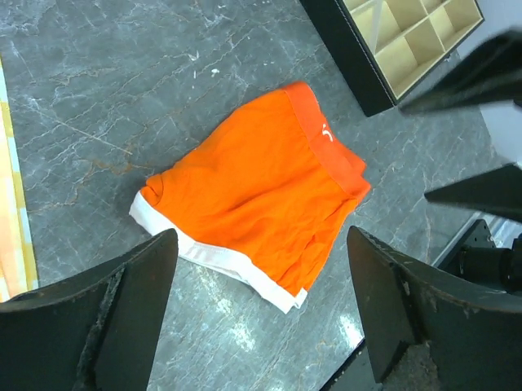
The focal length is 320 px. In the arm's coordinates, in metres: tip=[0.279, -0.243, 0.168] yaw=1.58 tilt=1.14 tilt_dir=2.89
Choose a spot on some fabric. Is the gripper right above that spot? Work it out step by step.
Fabric: pixel (19, 278)
Going straight down, the gripper lands at: (177, 247)
Error right in the picture ≈ -0.110 m
Error up in the picture ≈ -0.024 m
Picture right, in the arm's axes = (cos(yaw), sin(yaw)) = (cos(1.58), sin(1.58)) = (-0.009, 1.000)
Picture up, in the arm's axes = (-sin(yaw), cos(yaw)) = (-1.000, -0.009)
Move = error right · picture right + error up · picture up = -0.110 · (-0.009, 1.000) + (-0.024) · (-1.000, -0.009) = (0.025, -0.110) m
Target = tip + move = (0.279, -0.243) + (0.025, -0.110) = (0.304, -0.353) m
Distance to move = √(0.025² + (-0.110)²) = 0.113 m
Lined up (within 0.02 m)? 0.113 ≥ 0.02, so no
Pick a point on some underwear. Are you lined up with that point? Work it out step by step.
Underwear: pixel (258, 203)
Going straight down, the gripper lands at: (177, 247)
Error right in the picture ≈ 0.068 m
Error up in the picture ≈ 0.042 m
Picture right, in the arm's axes = (cos(yaw), sin(yaw)) = (cos(1.58), sin(1.58)) = (-0.009, 1.000)
Picture up, in the arm's axes = (-sin(yaw), cos(yaw)) = (-1.000, -0.009)
Move = error right · picture right + error up · picture up = 0.068 · (-0.009, 1.000) + 0.042 · (-1.000, -0.009) = (-0.043, 0.068) m
Target = tip + move = (0.279, -0.243) + (-0.043, 0.068) = (0.236, -0.175) m
Distance to move = √((-0.043)² + 0.068²) = 0.080 m
Lined up (within 0.02 m)? 0.080 ≥ 0.02, so no
